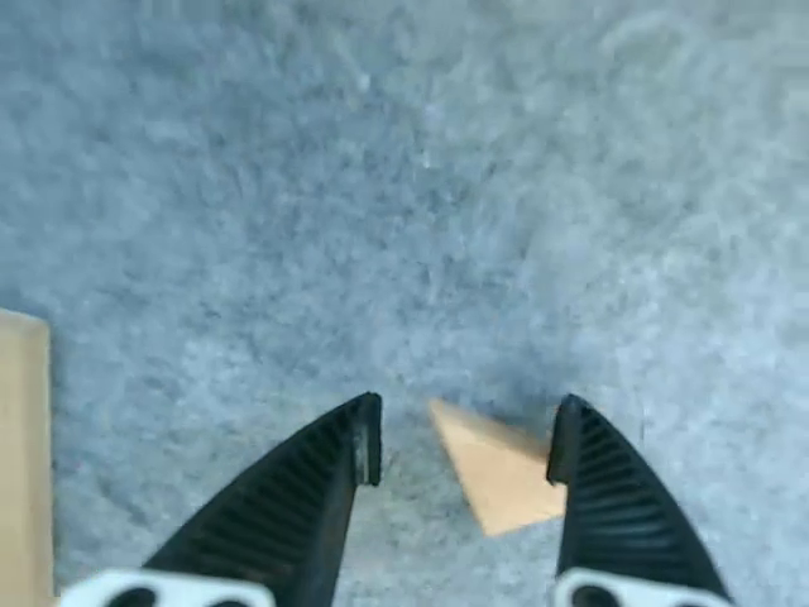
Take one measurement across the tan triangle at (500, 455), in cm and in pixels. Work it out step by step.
Actual size ≈ 2.0 cm
Edges: (457, 474), (538, 439)
Size in pixels = √((538 - 457)² + (474 - 439)²) = 88 px
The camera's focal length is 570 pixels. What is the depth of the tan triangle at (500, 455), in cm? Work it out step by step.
Depth = focal length × actual size / size in pixels = 570 × 2.0 / 88 = 13.0 cm
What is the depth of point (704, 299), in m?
0.117
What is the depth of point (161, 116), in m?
0.106
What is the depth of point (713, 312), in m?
0.118
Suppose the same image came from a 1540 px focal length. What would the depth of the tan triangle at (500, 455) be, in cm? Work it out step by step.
Depth = focal length × actual size / size in pixels = 1540 × 2.0 / 88 = 35.0 cm
